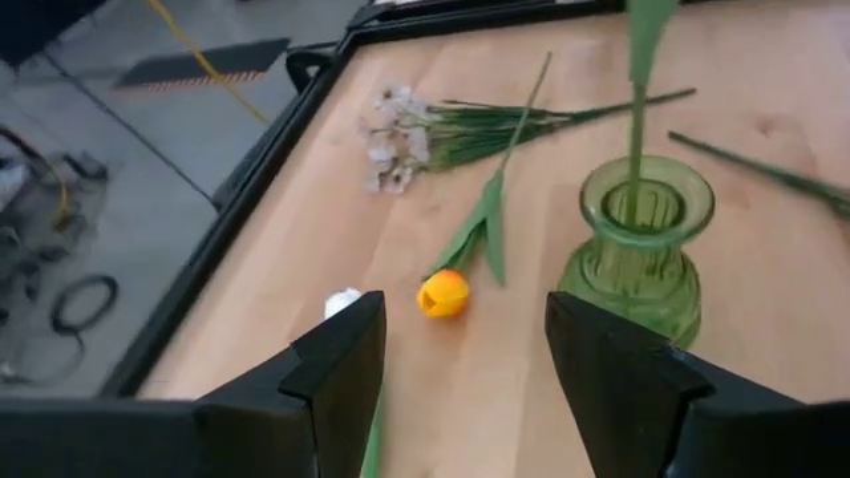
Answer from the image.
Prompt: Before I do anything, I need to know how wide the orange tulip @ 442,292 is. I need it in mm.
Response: 37mm

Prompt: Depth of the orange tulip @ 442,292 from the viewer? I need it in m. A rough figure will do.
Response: 0.29m

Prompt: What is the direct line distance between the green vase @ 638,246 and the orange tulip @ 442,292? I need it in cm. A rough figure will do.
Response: 14cm

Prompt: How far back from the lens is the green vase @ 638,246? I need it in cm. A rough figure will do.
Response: 17cm

